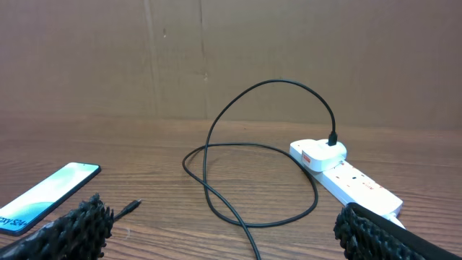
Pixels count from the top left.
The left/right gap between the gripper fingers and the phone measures 305 mm to the left.
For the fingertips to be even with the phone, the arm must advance 192 mm.
